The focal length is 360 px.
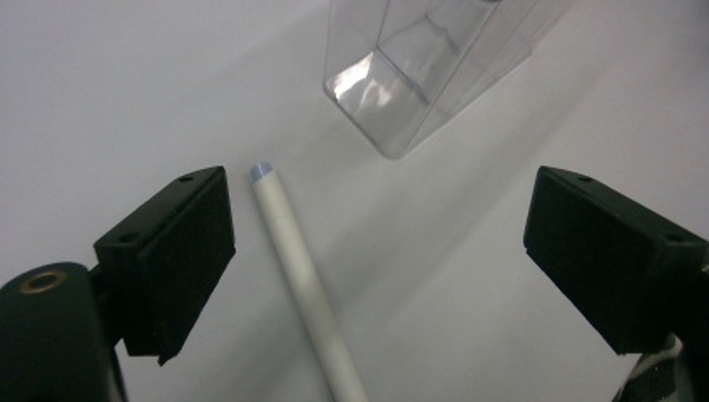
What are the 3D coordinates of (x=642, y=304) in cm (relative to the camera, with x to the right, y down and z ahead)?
(5.3, 1.9, 6.7)

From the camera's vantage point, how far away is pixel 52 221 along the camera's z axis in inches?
6.35

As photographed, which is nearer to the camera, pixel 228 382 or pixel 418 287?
pixel 228 382

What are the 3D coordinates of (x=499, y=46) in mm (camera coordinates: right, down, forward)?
(58, -62, 145)

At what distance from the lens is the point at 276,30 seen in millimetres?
209

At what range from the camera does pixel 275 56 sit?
20.3cm

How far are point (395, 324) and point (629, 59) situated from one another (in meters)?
0.232

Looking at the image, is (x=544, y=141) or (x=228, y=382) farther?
(x=544, y=141)

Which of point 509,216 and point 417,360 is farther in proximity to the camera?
point 509,216

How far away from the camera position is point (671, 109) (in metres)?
0.227

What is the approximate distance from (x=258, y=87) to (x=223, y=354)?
13.3 cm

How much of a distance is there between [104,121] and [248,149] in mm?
72

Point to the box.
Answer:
[418,76]

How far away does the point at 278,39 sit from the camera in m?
0.207

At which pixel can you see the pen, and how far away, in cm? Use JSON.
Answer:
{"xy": [298, 270], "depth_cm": 15.7}

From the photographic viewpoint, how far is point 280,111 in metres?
0.193

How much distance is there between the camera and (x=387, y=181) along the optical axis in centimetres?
18.7

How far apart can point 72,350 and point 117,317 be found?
0.68 inches

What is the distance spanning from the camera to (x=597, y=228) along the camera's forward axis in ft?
0.250
